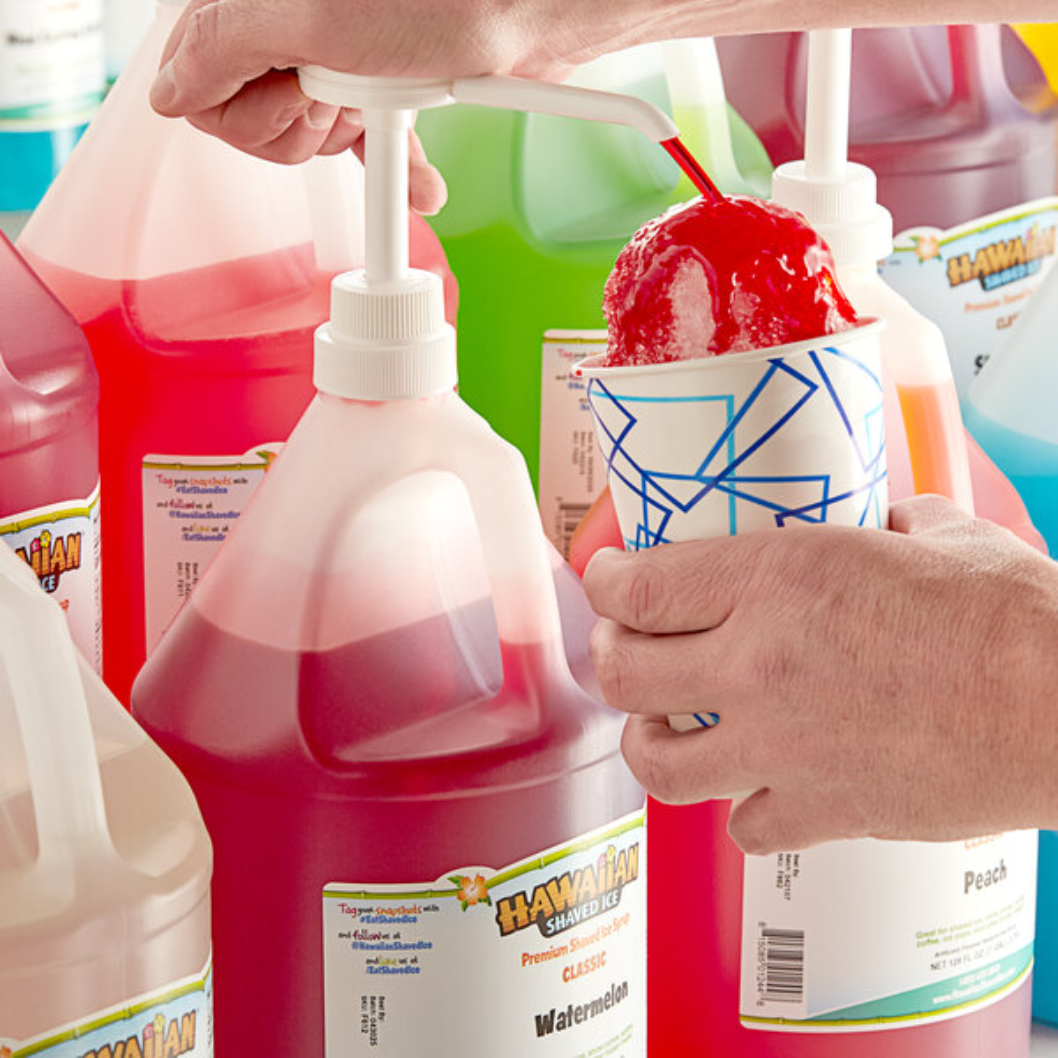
For the log: distance between the paper snow cone cup at (745, 441) and the spot at (995, 290) in centimetres? Reply in plain English.
Answer:
Around 44.5 cm.
For the log: distance between the white bottle cap at (385, 339) and the spot at (425, 413) in centimetres? Reply in plain English.
Answer:
Around 3.0 cm.
For the log: distance between the spot at (364, 841) and the spot at (454, 80) in centimetres? Reply in plain English.
Answer:
Around 23.9 cm.
